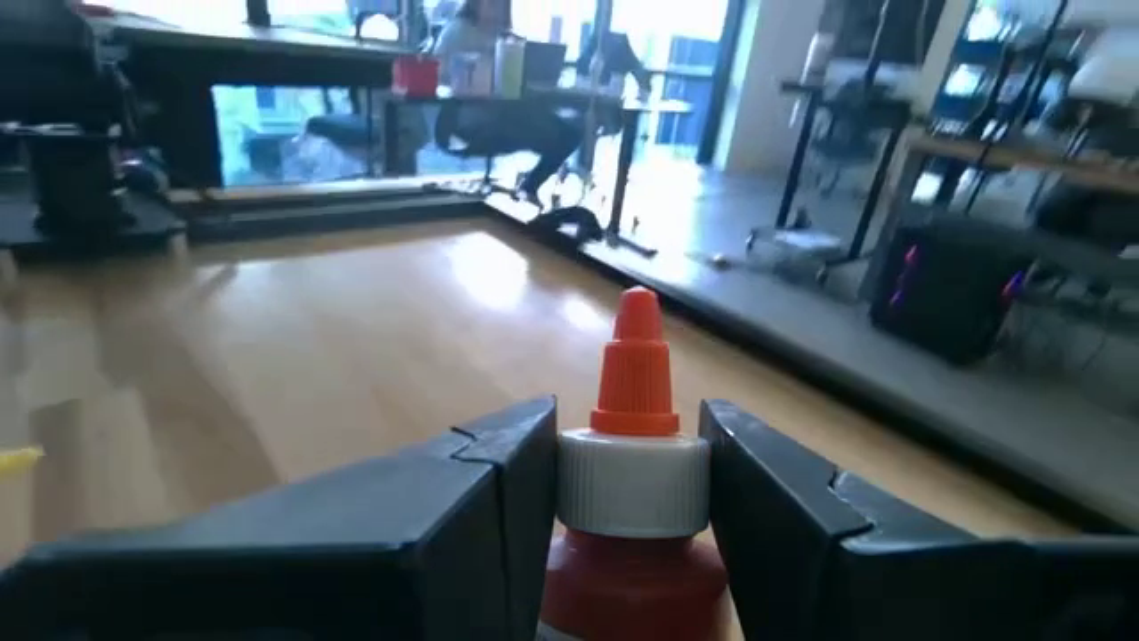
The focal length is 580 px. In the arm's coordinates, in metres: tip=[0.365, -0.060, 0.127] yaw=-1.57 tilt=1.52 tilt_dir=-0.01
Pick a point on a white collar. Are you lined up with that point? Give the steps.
White collar: at (627, 481)
Spot straight below the gripper: (636, 420)
Error right in the image ≈ -0.004 m
Error up in the image ≈ -0.022 m
Image right, in the arm's axes = (cos(yaw), sin(yaw)) = (cos(-1.57), sin(-1.57)) = (0.001, -1.000)
Image up, in the arm's axes = (-sin(yaw), cos(yaw)) = (1.000, 0.001)
Move = error right × image right + error up × image up = -0.004 × (0.001, -1.000) + (-0.022) × (1.000, 0.001) = (-0.022, 0.004) m
New position = tip + move = (0.365, -0.060) + (-0.022, 0.004) = (0.343, -0.056) m
Length of the move = √((-0.022)² + 0.004²) = 0.022 m
Lined up (within 0.02 m)? 0.022 ≥ 0.02, so no
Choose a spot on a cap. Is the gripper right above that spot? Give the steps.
Cap: at (636, 371)
Spot straight below the gripper: (636, 420)
Error right in the image ≈ -0.002 m
Error up in the image ≈ -0.006 m (measured in the arm's xy plane; from this camera angle, the point appears above the landing spot)
Image right, in the arm's axes = (cos(yaw), sin(yaw)) = (cos(-1.57), sin(-1.57)) = (0.001, -1.000)
Image up, in the arm's axes = (-sin(yaw), cos(yaw)) = (1.000, 0.001)
Move = error right × image right + error up × image up = -0.002 × (0.001, -1.000) + (-0.006) × (1.000, 0.001) = (-0.006, 0.002) m
New position = tip + move = (0.365, -0.060) + (-0.006, 0.002) = (0.359, -0.058) m
Length of the move = √((-0.006)² + 0.002²) = 0.006 m
Lined up (within 0.02 m)? 0.006 < 0.02, so yes
